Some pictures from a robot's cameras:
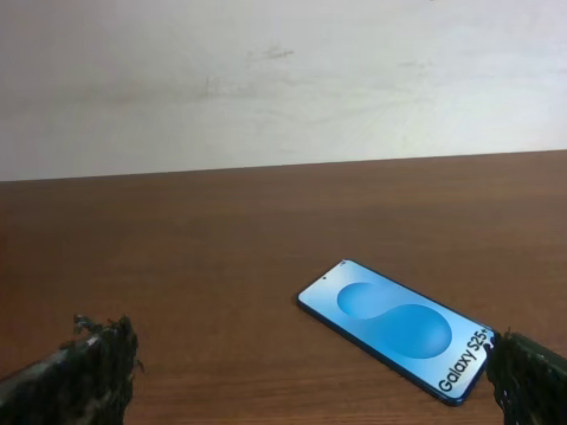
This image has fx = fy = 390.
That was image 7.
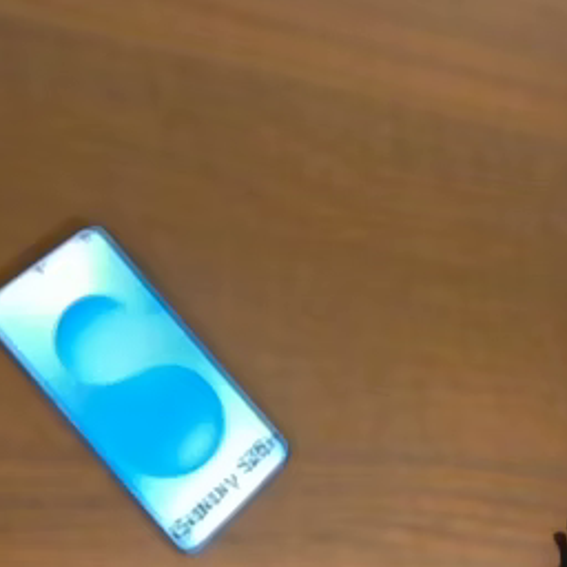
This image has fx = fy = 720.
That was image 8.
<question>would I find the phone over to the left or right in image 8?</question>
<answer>Left.</answer>
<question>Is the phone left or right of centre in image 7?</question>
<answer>Right.</answer>
